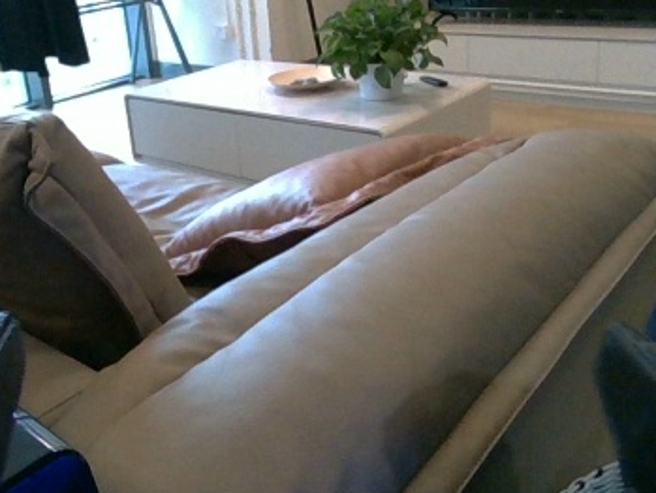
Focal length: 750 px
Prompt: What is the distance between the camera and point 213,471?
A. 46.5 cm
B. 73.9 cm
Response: A

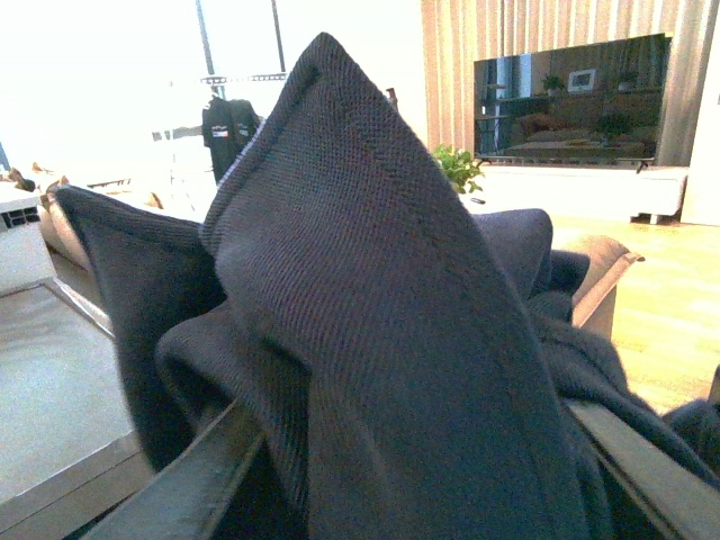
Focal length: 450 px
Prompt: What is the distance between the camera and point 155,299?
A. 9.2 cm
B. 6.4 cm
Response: A

